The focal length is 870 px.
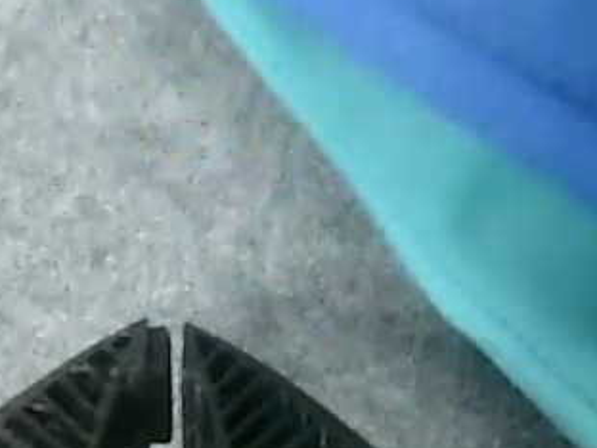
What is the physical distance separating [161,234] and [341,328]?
0.032 metres

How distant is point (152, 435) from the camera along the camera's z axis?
12.0 centimetres

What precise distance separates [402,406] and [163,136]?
0.183 ft

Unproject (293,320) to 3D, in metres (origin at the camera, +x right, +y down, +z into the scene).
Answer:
(-0.001, 0.015, 0.135)

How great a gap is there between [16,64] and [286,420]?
0.070 meters

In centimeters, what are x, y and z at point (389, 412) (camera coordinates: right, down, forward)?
(1.4, 2.9, 13.6)

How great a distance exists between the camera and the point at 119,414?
10.8 centimetres

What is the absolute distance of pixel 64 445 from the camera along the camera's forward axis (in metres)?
0.099

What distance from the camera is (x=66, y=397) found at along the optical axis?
10.8cm

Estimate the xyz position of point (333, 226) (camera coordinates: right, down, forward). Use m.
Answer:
(0.005, 0.000, 0.137)

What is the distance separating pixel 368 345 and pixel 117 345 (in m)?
0.040

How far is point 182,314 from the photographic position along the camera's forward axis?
133mm

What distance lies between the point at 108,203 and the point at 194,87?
0.074ft

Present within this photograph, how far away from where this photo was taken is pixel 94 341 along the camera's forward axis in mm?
128

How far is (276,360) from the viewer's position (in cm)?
13.5

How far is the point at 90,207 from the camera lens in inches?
5.20

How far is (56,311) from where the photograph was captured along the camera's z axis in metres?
0.130

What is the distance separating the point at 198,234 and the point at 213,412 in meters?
0.033
